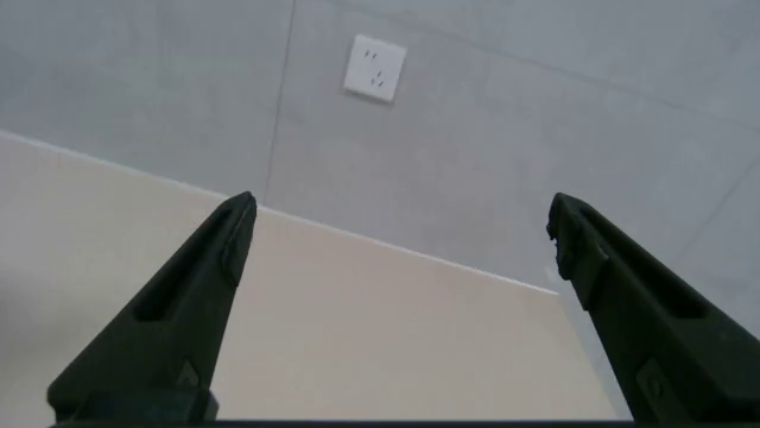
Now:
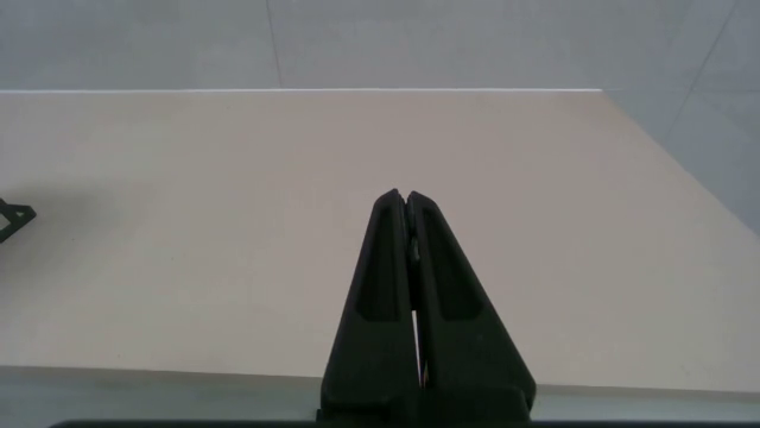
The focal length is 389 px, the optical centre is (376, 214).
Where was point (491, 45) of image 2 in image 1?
[475, 231]
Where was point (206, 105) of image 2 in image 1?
[189, 208]
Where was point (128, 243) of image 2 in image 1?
[39, 377]
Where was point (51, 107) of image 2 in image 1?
[32, 164]
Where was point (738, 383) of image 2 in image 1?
out of view
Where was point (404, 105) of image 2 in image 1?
[381, 264]
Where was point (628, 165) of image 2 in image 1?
[576, 400]
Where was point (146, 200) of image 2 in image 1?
[83, 319]
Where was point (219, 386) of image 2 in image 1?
out of view
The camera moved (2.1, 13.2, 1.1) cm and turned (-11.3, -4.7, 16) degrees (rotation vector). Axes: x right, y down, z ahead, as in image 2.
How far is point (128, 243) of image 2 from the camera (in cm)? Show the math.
Same point in image 1: (39, 377)
Lens distortion: small
Without the rotation = (39, 377) rotated by (11.3, 4.7, -16) degrees = (152, 357)
Parallax in y = 357 - 243 = 114 px
Pixels from centre = 357 - 214 = 143 px
Depth = (focal length * move down - pixels from centre * move ahead) / parallax = (389 * 13.2 - 143 * 1.1) / 114 = (5134.8 - 157.3) / 114 = 4977.5 / 114 = 43.7 cm
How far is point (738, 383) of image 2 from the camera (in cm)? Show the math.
Same point in image 1: out of view, so can't triangulate
Depth ~ 31.3 cm
